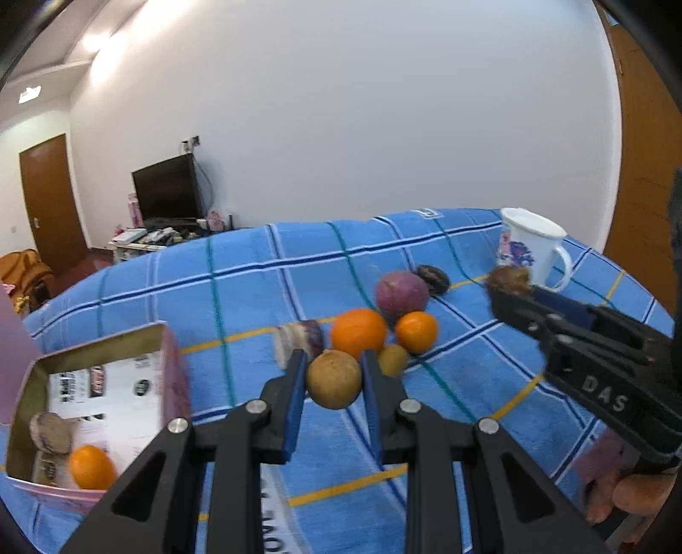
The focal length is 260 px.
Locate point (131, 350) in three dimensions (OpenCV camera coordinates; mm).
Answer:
(-191, 55, 187)

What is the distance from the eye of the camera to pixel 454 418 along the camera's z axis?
0.16m

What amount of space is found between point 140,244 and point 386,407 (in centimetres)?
202.6

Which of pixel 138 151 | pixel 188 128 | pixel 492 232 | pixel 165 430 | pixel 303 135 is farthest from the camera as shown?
pixel 138 151

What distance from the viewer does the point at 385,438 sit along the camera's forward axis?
69mm

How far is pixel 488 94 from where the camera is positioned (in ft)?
2.43

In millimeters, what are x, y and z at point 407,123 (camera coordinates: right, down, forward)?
(330, -758, 962)

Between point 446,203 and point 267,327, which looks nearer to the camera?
point 267,327

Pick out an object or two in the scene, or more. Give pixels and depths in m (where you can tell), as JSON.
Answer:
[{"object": "purple fruit", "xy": [402, 294], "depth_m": 0.227}, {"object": "round brown fruit", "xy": [333, 379], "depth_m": 0.101}, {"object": "dark fruit", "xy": [433, 279], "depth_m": 0.278}, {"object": "pink tin box", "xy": [85, 409]}, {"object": "blue checked cloth", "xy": [256, 298], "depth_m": 0.265}, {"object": "small green-brown fruit", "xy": [393, 358], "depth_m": 0.188}]

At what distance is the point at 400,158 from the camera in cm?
106.8

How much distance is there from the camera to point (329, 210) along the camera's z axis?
1326 mm

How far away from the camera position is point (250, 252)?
0.29m

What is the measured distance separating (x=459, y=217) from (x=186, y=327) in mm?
403

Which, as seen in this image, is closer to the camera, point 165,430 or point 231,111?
point 165,430

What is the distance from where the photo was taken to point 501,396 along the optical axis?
16.7 centimetres

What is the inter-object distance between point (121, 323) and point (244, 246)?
0.17 m

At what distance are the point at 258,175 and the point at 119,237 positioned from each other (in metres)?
1.41

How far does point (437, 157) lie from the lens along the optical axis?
3.286 ft
